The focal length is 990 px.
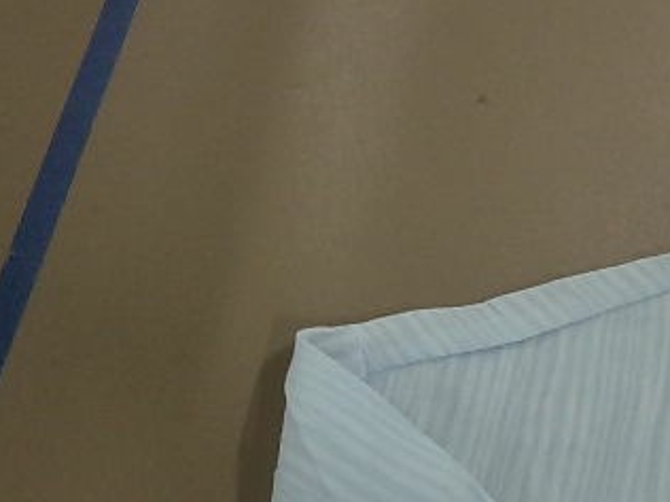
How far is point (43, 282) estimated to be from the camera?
0.934 ft

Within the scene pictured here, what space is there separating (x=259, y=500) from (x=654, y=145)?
17.7 centimetres

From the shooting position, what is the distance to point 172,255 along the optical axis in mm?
293

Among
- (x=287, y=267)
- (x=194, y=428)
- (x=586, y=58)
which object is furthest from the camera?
(x=586, y=58)

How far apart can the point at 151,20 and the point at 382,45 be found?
7.4 centimetres

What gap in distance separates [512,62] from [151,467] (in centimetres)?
17.7

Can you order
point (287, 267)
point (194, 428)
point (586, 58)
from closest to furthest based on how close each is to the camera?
point (194, 428), point (287, 267), point (586, 58)

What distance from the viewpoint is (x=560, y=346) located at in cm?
30.0

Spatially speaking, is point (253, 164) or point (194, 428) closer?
point (194, 428)

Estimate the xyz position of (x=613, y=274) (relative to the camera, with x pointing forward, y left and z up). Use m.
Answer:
(0.311, -0.089, -0.007)

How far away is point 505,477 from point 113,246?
13.3cm

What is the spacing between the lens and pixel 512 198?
1.039ft

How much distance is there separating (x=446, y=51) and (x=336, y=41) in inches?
1.45

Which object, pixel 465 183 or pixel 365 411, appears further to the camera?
pixel 465 183

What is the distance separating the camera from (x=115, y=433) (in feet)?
0.891

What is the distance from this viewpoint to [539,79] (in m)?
0.334

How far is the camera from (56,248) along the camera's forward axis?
11.39 inches

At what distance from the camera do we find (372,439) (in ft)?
0.919

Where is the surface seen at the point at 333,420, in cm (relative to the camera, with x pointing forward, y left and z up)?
(28.1, 0.0, -4.9)

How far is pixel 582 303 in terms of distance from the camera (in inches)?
12.04

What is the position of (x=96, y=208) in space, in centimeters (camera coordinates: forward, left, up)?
(29.6, 7.0, 1.2)

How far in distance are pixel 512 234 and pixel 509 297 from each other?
0.071 ft
